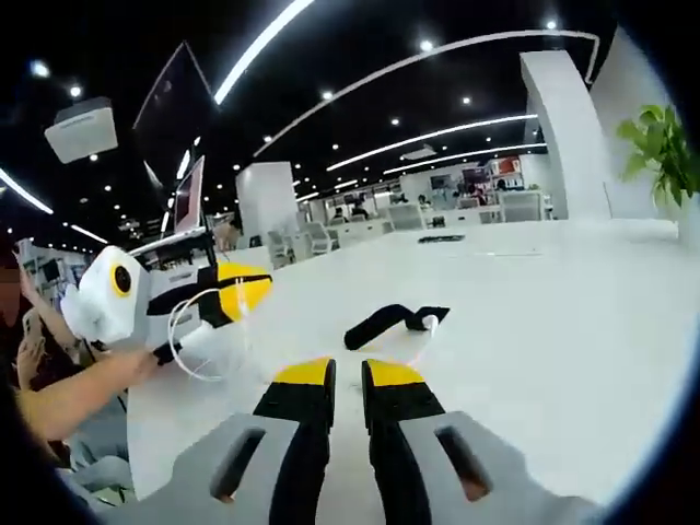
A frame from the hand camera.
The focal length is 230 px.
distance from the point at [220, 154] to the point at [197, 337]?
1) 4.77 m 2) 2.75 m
1)
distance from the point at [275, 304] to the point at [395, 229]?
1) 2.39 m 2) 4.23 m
1)
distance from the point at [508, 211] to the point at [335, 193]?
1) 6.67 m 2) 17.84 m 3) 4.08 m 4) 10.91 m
3)
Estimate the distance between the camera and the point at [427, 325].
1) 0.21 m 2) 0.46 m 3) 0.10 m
1)
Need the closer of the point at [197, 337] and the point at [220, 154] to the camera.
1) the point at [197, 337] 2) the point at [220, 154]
1)
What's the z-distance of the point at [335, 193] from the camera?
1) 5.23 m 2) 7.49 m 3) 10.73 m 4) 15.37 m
1)
